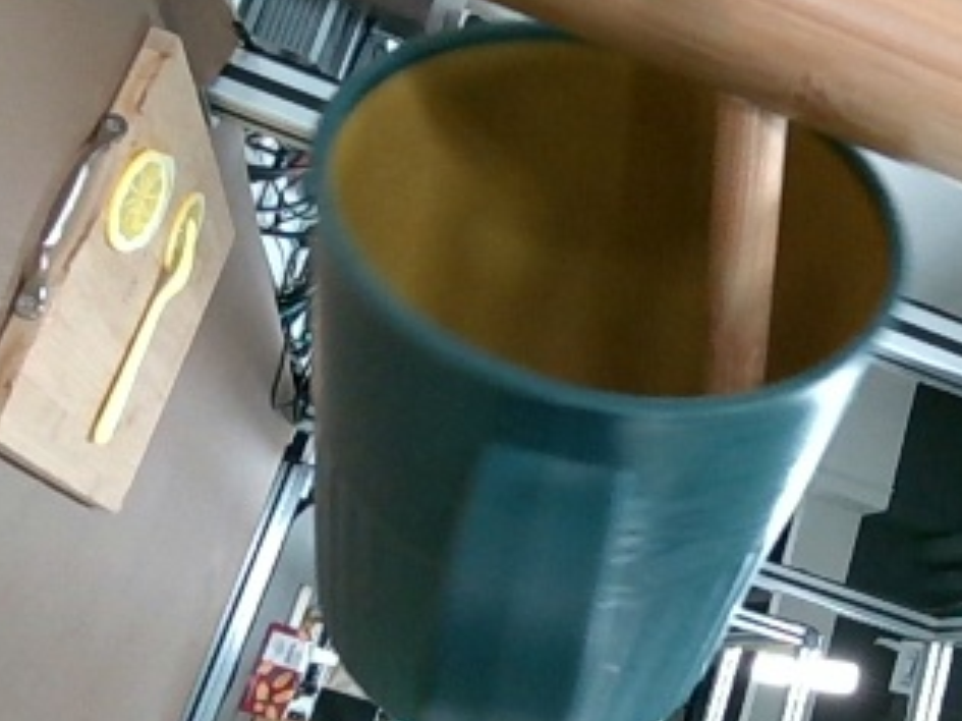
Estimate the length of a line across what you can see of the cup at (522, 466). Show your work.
Real size ≈ 6.4 cm
Edges: (315, 379), (757, 566)
Size in the image = √((757 - 315)² + (566 - 379)²) = 480 px
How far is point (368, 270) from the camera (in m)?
0.132
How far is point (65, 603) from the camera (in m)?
0.890
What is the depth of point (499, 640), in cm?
16.0
